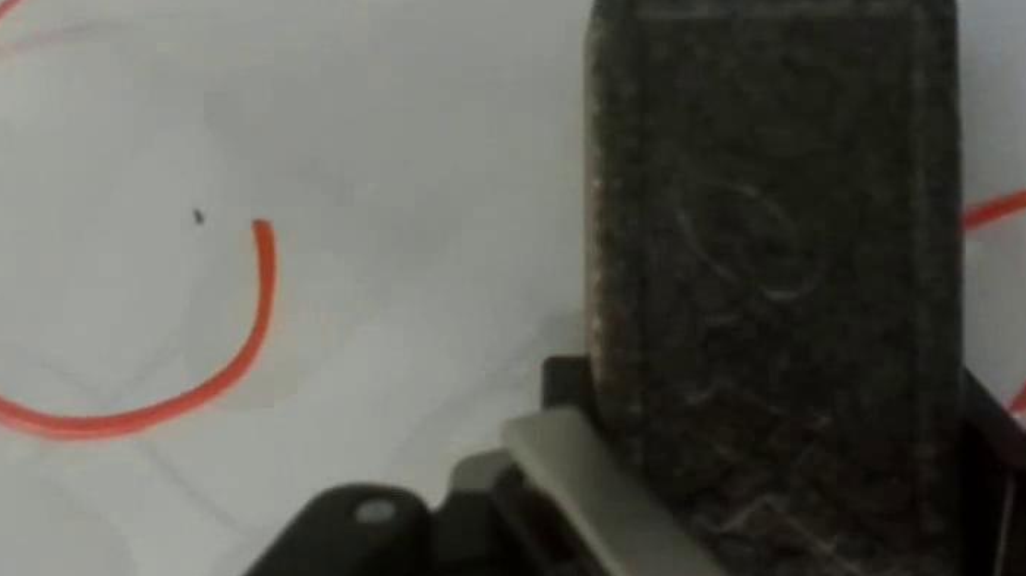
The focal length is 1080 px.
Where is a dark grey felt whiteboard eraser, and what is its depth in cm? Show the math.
Pixel: (773, 72)
Edge pixels: (589, 318), (960, 313)
Size in pixels = √((960 − 589)² + (318 − 313)²) = 371 px
True size ≈ 4.8 cm
Distance from the camera = focal length × true size / size in pixels = 1080 × 4.8 / 371 = 14.0 cm
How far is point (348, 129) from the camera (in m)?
0.193
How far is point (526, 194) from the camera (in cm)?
18.7
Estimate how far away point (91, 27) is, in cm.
20.2
